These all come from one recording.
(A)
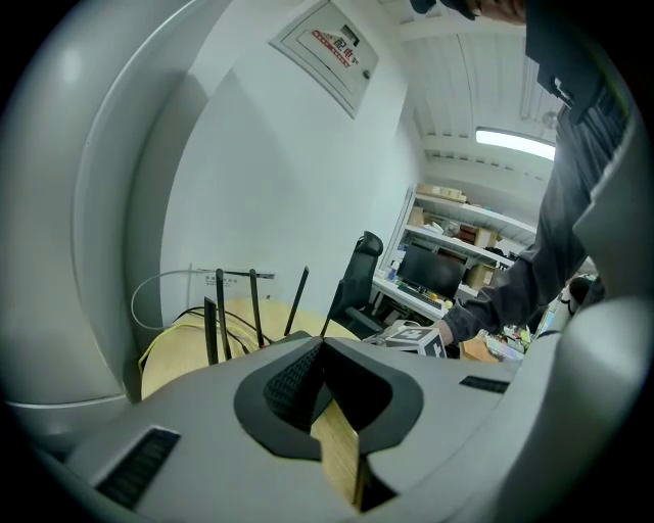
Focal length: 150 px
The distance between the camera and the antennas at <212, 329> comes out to 14.1 cm.
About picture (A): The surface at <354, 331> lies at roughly 88.3 cm from the camera.
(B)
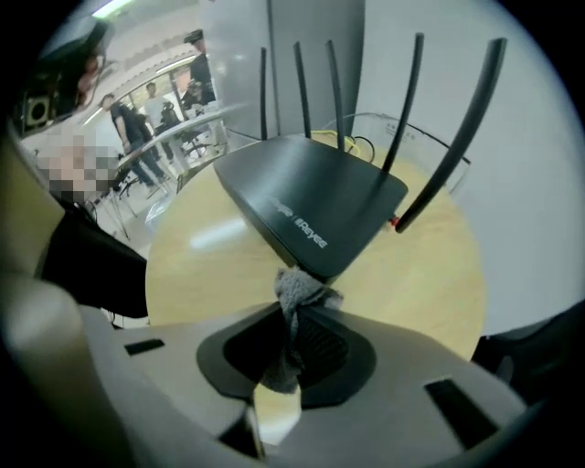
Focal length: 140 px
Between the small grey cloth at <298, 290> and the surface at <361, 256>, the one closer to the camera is the small grey cloth at <298, 290>.
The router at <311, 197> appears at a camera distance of 13.4 cm.
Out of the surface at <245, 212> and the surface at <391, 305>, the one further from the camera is the surface at <245, 212>.
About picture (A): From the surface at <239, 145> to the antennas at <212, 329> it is 49.4 cm.
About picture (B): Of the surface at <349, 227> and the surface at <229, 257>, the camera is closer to the surface at <349, 227>.
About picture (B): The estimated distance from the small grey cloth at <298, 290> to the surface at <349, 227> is 6.7 cm.
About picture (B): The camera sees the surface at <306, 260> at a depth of 9.8 cm.
